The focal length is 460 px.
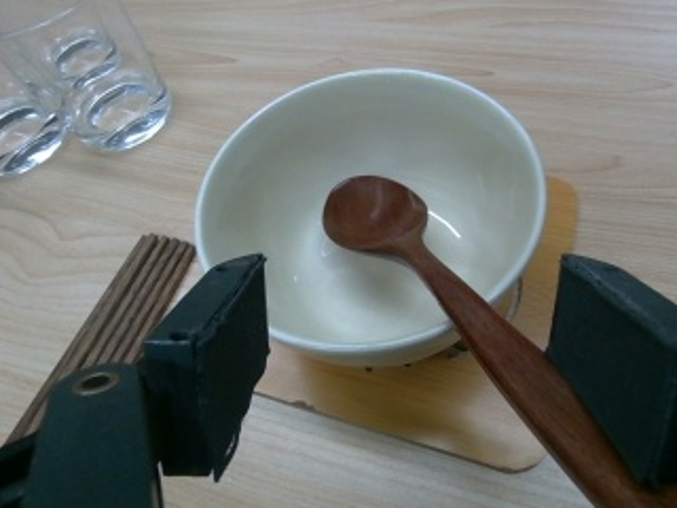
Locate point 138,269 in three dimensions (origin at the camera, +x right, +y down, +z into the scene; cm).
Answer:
(-10.3, 0.8, 24.5)

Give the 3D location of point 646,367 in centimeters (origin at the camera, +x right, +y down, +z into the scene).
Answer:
(4.7, 1.7, 6.6)

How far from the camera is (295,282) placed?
0.670ft

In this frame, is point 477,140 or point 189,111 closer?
point 477,140

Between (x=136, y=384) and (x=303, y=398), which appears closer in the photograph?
(x=136, y=384)

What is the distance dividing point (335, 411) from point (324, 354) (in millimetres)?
63

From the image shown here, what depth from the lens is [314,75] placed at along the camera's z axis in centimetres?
30.3

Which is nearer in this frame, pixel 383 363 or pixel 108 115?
pixel 383 363

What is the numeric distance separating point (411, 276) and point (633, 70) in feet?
0.602

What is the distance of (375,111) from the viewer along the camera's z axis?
7.73 inches

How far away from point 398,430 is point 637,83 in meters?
0.231

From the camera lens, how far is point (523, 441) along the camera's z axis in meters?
0.168

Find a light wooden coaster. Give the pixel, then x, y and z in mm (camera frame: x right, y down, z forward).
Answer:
(422, 407), at (33, 61, 180)

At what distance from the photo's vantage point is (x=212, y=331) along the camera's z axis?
7.3 cm

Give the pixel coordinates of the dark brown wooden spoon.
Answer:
[432,276]

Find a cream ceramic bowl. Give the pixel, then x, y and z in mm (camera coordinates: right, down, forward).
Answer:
[273,212], at (-27, -18, 199)

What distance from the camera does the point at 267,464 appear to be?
0.184 metres

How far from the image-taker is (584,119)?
241 mm

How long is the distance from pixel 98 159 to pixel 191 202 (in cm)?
8.2

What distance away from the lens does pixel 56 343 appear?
9.21 inches
